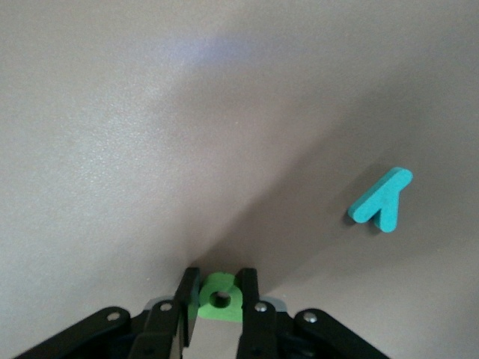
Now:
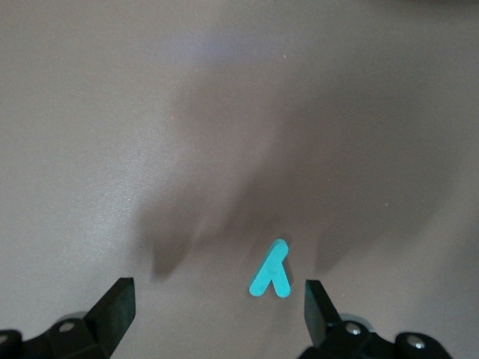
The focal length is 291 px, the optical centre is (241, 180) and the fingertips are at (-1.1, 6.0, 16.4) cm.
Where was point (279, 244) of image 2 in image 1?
[400, 173]
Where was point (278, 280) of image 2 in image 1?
[388, 210]
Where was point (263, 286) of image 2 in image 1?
[369, 213]
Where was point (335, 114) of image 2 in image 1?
out of view
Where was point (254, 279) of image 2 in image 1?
[361, 204]
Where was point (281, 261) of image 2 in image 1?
[399, 190]
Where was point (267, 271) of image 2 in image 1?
[380, 198]
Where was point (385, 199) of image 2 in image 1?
out of view
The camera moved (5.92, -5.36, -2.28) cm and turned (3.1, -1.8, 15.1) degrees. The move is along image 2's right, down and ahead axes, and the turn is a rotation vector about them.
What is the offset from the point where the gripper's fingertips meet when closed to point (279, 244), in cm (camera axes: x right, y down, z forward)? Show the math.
Match in image 1: (400, 173)
Lens distortion: small
Without the rotation = (400, 173) rotated by (-3.1, 1.8, -15.1) degrees = (406, 146)
Parallax in x = 406 - 279 = 127 px
Pixels from centre = 406 - 241 = 165 px
Depth = (focal length * move right - pixels from centre * move ahead) / parallax = (291 * 5.92 - 165 * (-2.28)) / 127 = (1722.72 - (-376.2)) / 127 = 2098.92 / 127 = 16.5 cm
Right of the camera = (x - centre x) * depth / focal length = (279 - 241) * 16.5 / 291 = 2.2 cm
Down from the camera = (y - centre y) * depth / focal length = (244 - 180) * 16.5 / 291 = 3.6 cm
Offset = (right, down, depth) - fingertips = (2.2, 3.6, 16.5) - (-1.1, 6.0, 16.4) = (3.3, -2.4, 0.1) cm
Between the fingers? no
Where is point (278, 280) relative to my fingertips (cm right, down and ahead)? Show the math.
Match in image 1: (388, 210)
Lens distortion: small
Without the rotation = (388, 210) rotated by (-3.1, 1.8, -15.1) degrees = (405, 185)
Parallax in x = 405 - 278 = 127 px
Pixels from centre = 405 - 241 = 164 px
Depth = (focal length * move right - pixels from centre * move ahead) / parallax = (291 * 5.92 - 164 * (-2.28)) / 127 = (1722.72 - (-373.92)) / 127 = 2096.64 / 127 = 16.5 cm
Right of the camera = (x - centre x) * depth / focal length = (278 - 241) * 16.5 / 291 = 2.1 cm
Down from the camera = (y - centre y) * depth / focal length = (280 - 180) * 16.5 / 291 = 5.7 cm
Offset = (right, down, depth) - fingertips = (2.1, 5.7, 16.5) - (-1.1, 6.0, 16.4) = (3.2, -0.3, 0.1) cm
Between the fingers? maybe
